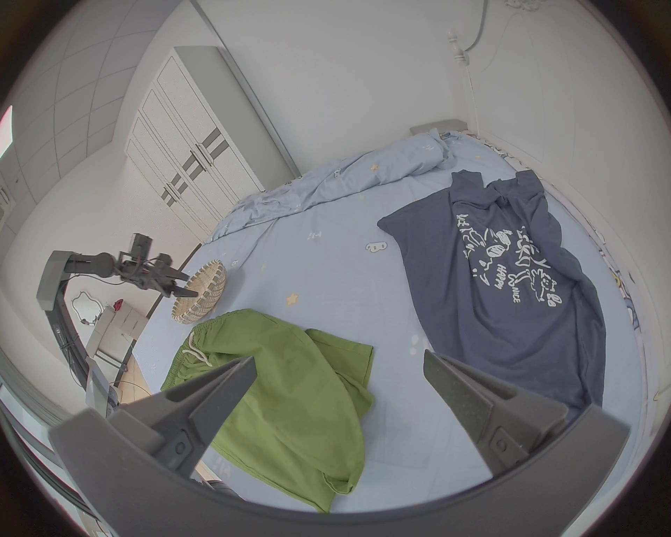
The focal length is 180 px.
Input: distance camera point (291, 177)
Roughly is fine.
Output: approximately 171 cm
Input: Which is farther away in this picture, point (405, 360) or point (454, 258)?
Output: point (454, 258)
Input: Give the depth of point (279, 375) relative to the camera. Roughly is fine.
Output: approximately 27 cm
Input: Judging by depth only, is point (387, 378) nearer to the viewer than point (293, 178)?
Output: yes
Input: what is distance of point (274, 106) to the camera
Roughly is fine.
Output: approximately 124 cm
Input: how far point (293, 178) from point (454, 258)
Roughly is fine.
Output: approximately 184 cm
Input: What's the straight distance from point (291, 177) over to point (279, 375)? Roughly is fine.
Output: approximately 185 cm
